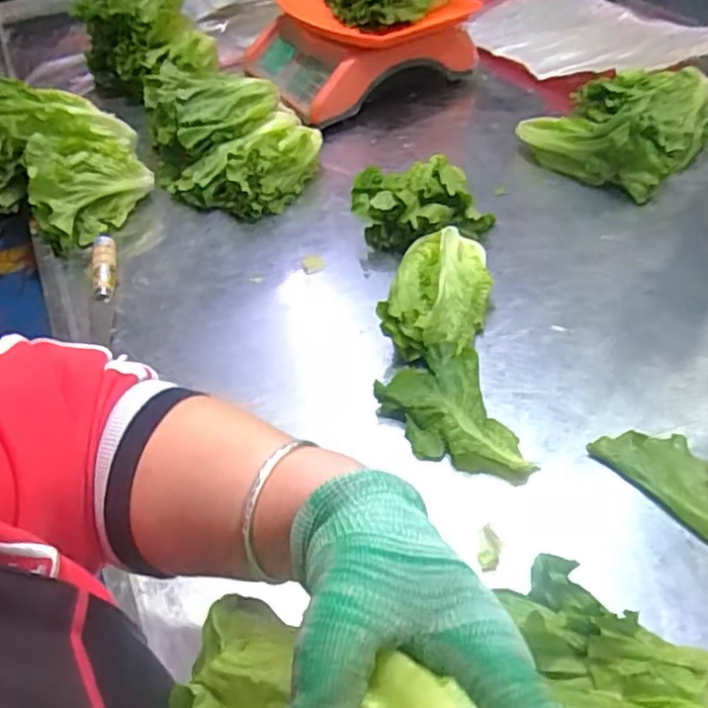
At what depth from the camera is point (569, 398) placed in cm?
61.4

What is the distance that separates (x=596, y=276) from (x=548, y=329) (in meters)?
0.107

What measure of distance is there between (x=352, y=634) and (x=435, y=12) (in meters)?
0.944

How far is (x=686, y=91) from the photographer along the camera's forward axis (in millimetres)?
881

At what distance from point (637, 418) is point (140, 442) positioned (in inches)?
17.73

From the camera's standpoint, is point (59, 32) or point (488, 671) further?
point (59, 32)

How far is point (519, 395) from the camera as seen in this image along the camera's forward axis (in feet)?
2.031

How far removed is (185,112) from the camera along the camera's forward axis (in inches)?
32.77

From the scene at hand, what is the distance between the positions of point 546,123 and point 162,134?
503 millimetres

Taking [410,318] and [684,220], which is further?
[684,220]

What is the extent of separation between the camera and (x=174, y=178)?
885 mm

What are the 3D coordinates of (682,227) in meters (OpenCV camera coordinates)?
(0.385, -0.148, 0.785)

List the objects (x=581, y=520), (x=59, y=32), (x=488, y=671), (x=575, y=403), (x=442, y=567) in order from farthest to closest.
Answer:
(x=59, y=32) → (x=575, y=403) → (x=581, y=520) → (x=442, y=567) → (x=488, y=671)

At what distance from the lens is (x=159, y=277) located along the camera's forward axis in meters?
0.762

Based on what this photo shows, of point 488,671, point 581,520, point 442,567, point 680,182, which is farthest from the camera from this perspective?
point 680,182

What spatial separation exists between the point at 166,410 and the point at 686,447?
440 millimetres

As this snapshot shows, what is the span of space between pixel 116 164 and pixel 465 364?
504 millimetres

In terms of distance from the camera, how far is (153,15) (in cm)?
95.5

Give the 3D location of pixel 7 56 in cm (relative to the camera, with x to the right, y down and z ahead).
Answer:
(-64.3, -55.1, 122.6)

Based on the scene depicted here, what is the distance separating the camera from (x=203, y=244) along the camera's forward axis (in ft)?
2.606

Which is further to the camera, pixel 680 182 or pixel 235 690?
pixel 680 182

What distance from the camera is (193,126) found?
0.833m

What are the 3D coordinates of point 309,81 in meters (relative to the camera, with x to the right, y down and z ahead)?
(-0.064, -0.387, 0.943)
